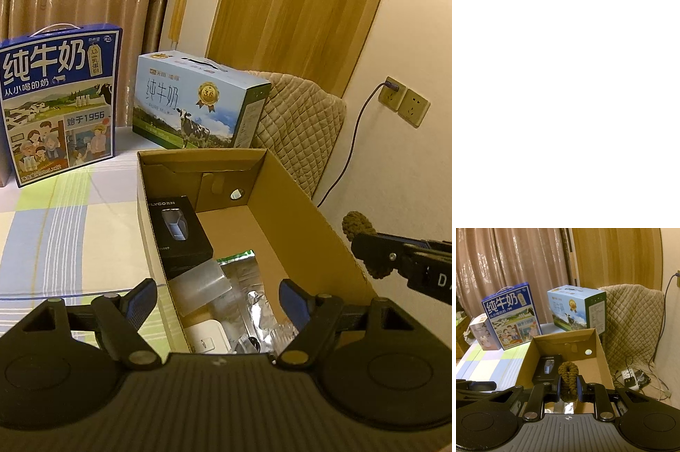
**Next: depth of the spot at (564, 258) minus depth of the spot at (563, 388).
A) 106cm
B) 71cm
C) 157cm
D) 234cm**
A

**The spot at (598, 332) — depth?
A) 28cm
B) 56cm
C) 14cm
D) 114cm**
B

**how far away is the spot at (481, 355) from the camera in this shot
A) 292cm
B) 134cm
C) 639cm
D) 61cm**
D

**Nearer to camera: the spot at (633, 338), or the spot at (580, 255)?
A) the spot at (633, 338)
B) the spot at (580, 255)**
B

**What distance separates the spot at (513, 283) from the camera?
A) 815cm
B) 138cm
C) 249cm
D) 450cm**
B

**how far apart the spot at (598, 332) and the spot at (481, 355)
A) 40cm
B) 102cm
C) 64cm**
C

